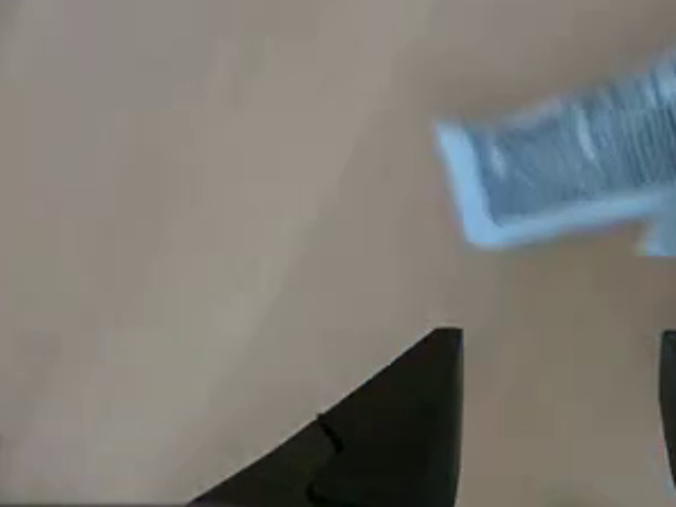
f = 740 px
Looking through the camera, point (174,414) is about 0.21 m away.
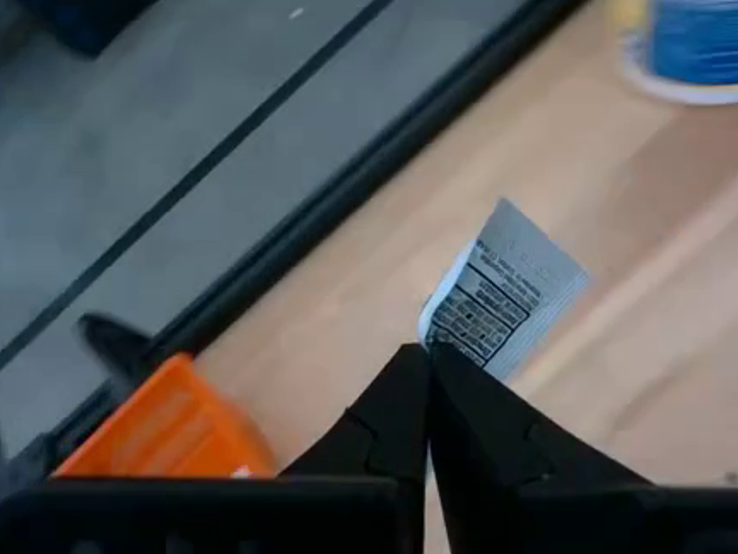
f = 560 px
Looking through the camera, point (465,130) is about 0.34 m away.
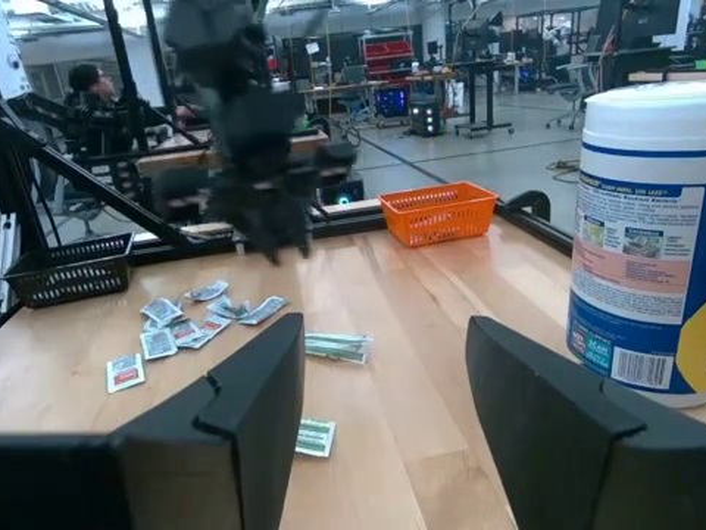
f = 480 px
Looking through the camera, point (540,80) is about 4.66 m away.
